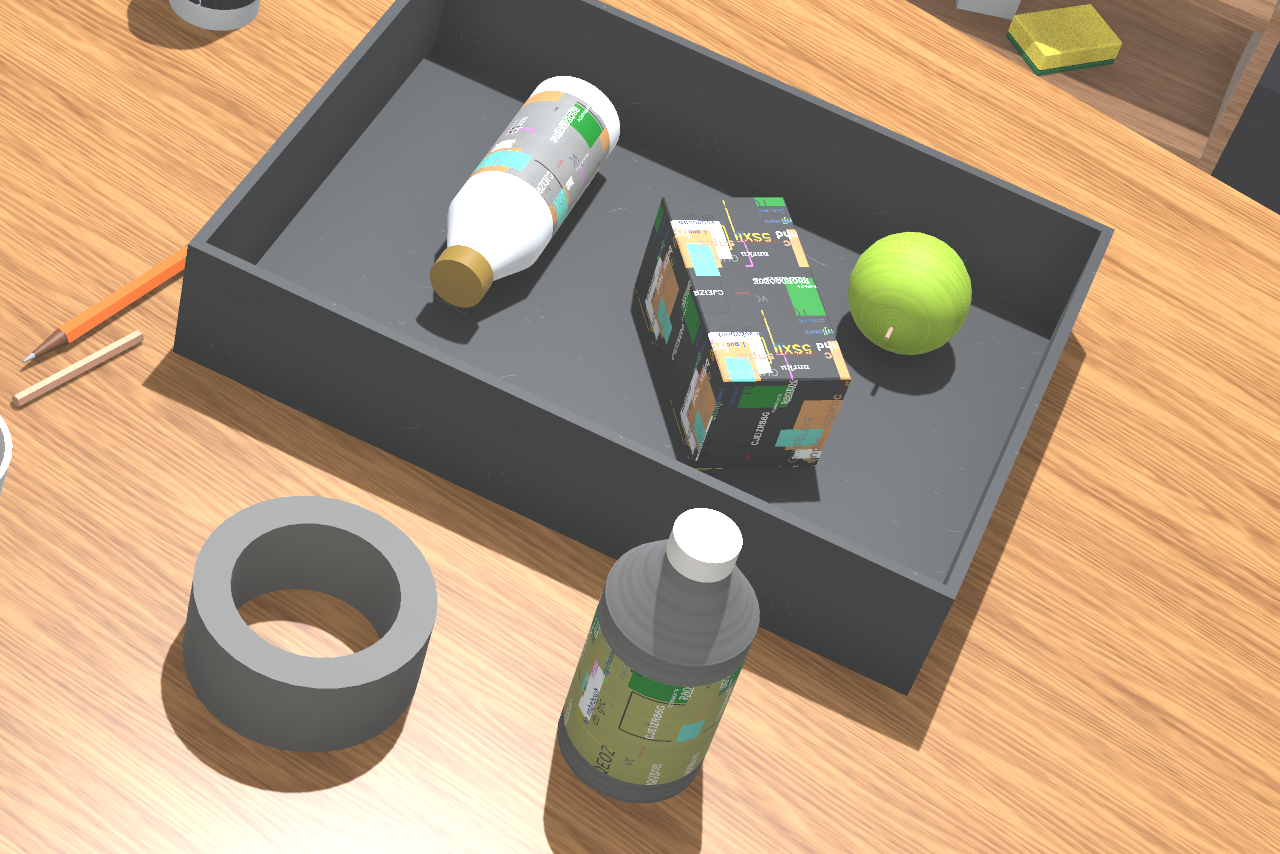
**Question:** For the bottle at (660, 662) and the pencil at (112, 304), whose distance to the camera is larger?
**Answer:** the pencil

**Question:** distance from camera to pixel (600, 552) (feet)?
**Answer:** 4.3 feet

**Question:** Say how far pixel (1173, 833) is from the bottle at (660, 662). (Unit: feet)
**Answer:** 1.0 feet

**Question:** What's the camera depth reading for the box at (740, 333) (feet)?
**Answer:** 4.3 feet

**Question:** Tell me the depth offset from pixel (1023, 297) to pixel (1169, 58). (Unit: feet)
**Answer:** 3.5 feet

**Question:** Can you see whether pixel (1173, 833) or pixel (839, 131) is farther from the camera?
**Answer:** pixel (839, 131)

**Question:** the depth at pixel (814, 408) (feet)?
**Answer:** 4.4 feet

